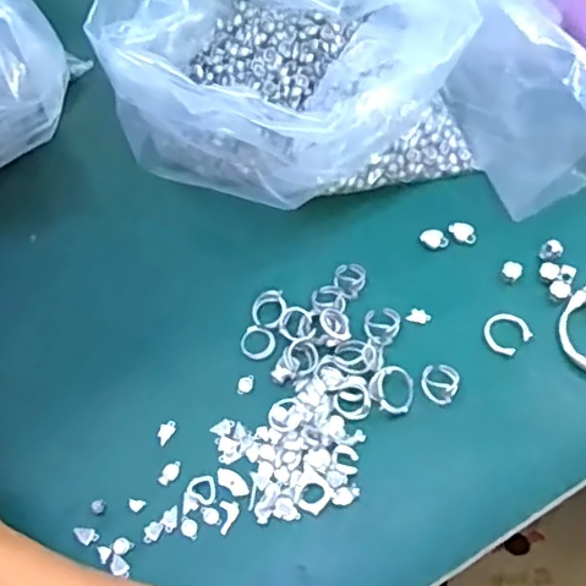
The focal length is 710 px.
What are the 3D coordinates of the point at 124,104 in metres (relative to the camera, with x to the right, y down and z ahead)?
(-0.106, -0.118, 0.447)

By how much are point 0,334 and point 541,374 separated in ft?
1.10

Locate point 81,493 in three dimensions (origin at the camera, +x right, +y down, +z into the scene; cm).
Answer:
(-11.7, 11.1, 38.9)

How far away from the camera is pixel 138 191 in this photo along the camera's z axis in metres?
0.48

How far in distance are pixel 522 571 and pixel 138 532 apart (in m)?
0.76

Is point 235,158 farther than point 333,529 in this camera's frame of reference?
Yes

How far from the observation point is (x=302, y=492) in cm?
38.3

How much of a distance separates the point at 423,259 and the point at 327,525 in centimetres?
17.9

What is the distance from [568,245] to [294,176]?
17.8 cm

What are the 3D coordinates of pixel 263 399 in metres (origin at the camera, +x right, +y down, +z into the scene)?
(-0.017, 0.062, 0.410)

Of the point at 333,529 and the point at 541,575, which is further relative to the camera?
the point at 541,575

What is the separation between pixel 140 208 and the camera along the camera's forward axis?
1.570ft

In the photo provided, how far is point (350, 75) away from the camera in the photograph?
45.2 cm

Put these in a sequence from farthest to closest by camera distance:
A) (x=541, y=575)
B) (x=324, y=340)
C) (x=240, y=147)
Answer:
(x=541, y=575) → (x=240, y=147) → (x=324, y=340)

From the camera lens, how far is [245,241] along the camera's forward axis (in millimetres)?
466

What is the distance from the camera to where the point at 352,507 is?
378mm

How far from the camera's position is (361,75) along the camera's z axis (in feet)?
1.49

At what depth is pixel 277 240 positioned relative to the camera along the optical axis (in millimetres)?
466

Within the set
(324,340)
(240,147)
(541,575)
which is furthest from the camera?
(541,575)

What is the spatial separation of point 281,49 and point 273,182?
98 millimetres

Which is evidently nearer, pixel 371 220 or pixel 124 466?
pixel 124 466

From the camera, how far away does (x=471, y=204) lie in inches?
18.59

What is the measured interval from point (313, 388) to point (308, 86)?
0.638 ft
